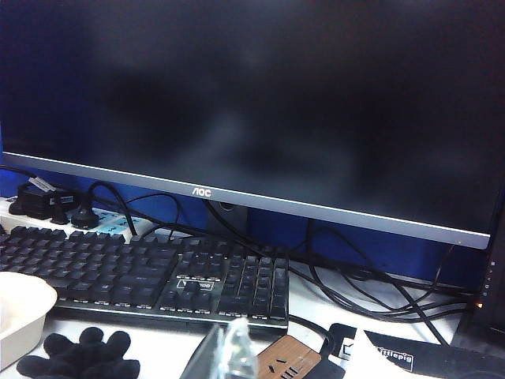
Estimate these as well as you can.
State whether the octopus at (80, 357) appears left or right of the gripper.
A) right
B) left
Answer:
B)
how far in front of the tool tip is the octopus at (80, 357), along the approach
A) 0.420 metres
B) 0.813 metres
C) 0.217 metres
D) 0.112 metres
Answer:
D)
